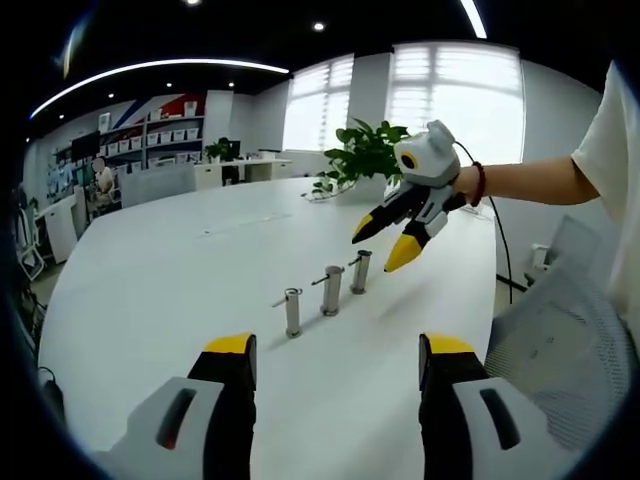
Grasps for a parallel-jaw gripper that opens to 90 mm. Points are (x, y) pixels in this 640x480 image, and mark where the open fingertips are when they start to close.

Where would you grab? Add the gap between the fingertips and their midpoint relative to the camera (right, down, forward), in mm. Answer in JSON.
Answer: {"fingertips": [[264, 317], [307, 309]], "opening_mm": 49, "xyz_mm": [-52, 75, 217]}

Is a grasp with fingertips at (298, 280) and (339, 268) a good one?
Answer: No

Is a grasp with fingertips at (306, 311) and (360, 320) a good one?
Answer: No

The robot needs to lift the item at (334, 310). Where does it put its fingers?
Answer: [[305, 289], [353, 297]]

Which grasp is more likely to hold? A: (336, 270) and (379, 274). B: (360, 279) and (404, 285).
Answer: A

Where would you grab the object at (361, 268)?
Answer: [[347, 266], [370, 278]]

